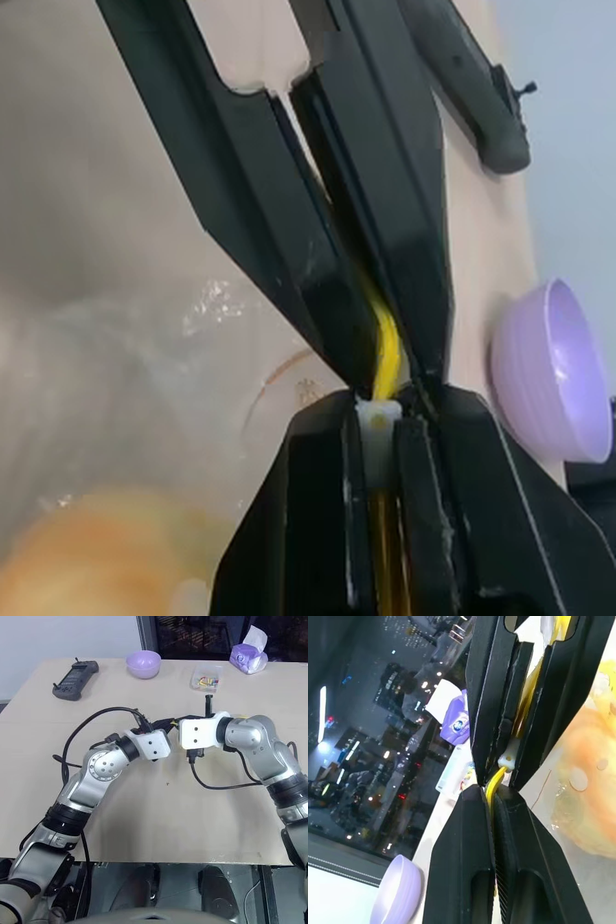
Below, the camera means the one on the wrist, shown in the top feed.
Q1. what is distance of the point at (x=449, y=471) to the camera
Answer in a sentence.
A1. Relative to the camera, the point at (x=449, y=471) sits at a depth of 2.8 inches.

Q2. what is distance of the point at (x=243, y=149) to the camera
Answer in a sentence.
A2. Relative to the camera, the point at (x=243, y=149) sits at a depth of 3.7 inches.

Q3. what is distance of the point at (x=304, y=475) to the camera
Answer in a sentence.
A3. Relative to the camera, the point at (x=304, y=475) sits at a depth of 2.9 inches.

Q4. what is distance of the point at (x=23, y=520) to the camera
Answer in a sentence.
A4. Relative to the camera, the point at (x=23, y=520) sits at a depth of 7.1 inches.

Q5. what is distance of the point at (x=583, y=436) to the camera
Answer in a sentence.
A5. Relative to the camera, the point at (x=583, y=436) sits at a depth of 19.5 inches.

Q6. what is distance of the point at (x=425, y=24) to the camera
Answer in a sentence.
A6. Relative to the camera, the point at (x=425, y=24) sits at a depth of 19.7 inches.

